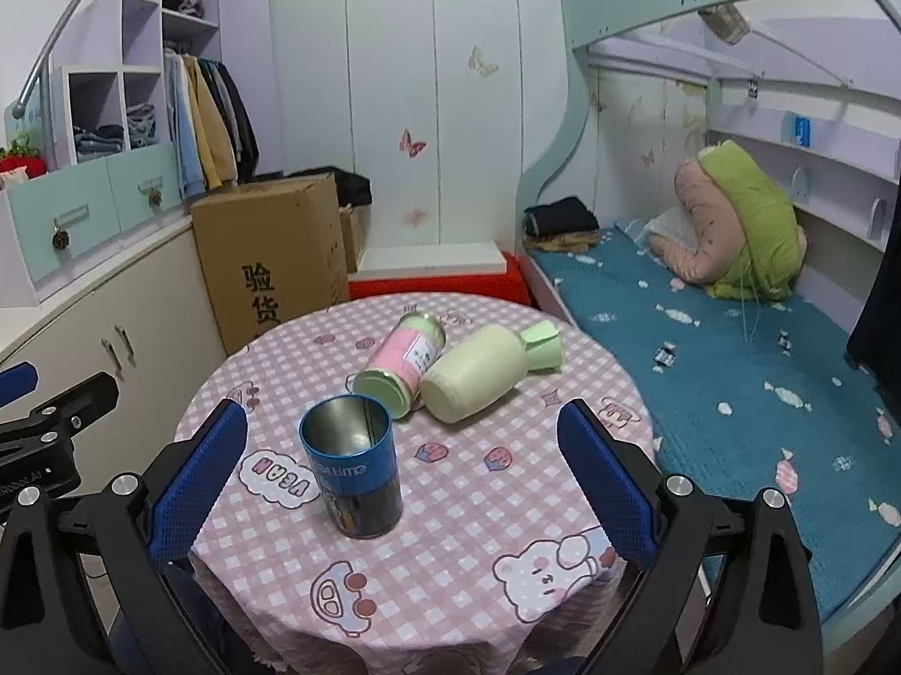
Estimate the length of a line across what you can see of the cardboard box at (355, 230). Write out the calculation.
Physical size ≈ 28.0 cm
Opposite edges: (355, 207), (355, 271)
Apparent size = 271 − 207 = 64 px
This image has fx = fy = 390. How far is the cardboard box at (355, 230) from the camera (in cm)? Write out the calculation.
Depth = focal length × physical size / apparent size = 390 × 28.0 / 64 = 170.6 cm
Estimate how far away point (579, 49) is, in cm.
141.2
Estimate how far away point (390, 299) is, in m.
0.688
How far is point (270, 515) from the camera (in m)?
0.300
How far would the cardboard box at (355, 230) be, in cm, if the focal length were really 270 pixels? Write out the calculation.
Depth = focal length × physical size / apparent size = 270 × 28.0 / 64 = 118.1 cm
